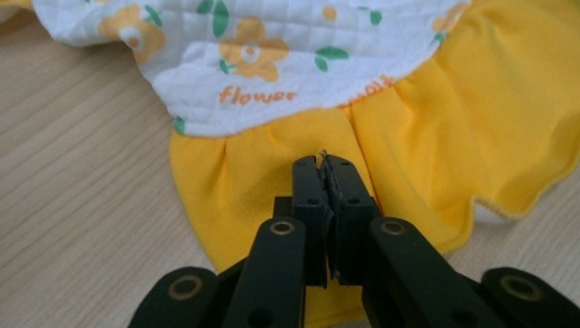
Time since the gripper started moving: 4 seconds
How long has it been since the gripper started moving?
It has been 4 seconds since the gripper started moving.

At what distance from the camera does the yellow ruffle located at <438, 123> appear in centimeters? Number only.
11.2

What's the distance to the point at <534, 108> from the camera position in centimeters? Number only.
12.9

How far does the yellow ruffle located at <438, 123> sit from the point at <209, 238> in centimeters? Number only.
9.3

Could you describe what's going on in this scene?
A black two-fingered gripper reaches over a piece of fabric spread on a pale wood-grain surface. The fabric has a printed white part and a plain, brightly coloured gathered edge.

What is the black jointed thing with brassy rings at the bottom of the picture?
It is a robotic or hand-held gripper with two fingers.

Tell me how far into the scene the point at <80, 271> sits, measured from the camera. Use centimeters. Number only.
10.9

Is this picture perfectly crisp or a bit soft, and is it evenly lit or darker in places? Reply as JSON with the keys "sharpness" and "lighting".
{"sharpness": "a bit soft", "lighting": "darker in places"}

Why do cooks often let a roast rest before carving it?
Resting lets the meat hold on to more of its juices when it is cut.

